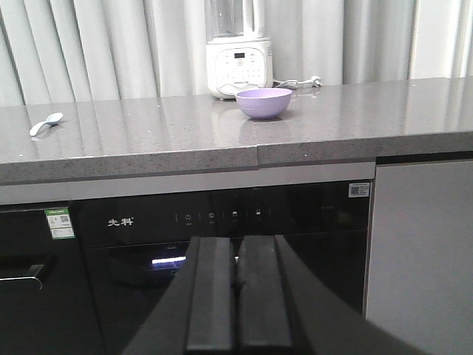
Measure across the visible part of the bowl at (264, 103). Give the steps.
Actual size ≈ 11.7 cm
Edges: (237, 103), (288, 103)
Size in pixels = 288 - 237 = 51 px
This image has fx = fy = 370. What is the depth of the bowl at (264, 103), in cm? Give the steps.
Distance = focal length * actual size / size in pixels = 370 * 11.7 / 51 = 84.9 cm
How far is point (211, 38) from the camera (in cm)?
118.5
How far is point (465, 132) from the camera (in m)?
0.675
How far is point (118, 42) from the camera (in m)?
1.244
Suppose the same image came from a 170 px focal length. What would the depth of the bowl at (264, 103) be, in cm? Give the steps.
Distance = focal length * actual size / size in pixels = 170 * 11.7 / 51 = 39.0 cm
